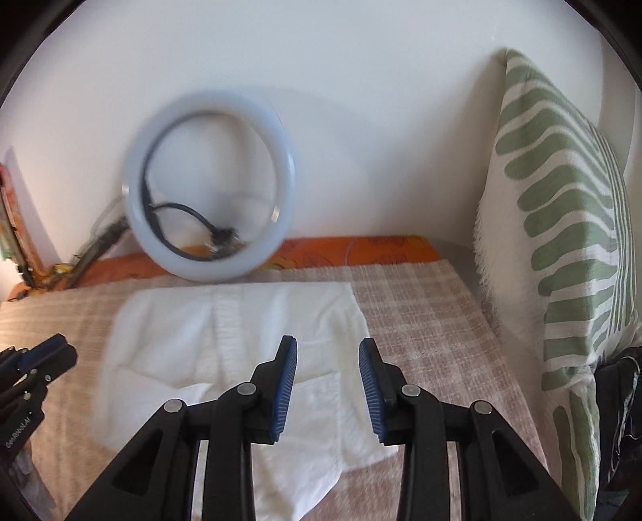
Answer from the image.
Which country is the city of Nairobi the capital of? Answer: Nairobi is the capital of Kenya.
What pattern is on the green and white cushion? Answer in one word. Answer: Stripes
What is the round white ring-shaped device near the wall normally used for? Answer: It is normally used to give even lighting for photos or videos.
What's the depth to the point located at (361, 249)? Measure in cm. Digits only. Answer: 40.4
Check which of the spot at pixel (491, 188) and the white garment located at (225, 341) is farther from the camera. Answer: spot at pixel (491, 188)
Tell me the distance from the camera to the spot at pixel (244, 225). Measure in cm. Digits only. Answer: 35.7
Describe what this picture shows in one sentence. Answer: Two black gripper fingers reach over a piece of white fabric lying on a checked cloth, with a ring-shaped light against the wall and a cushion standing on the right.
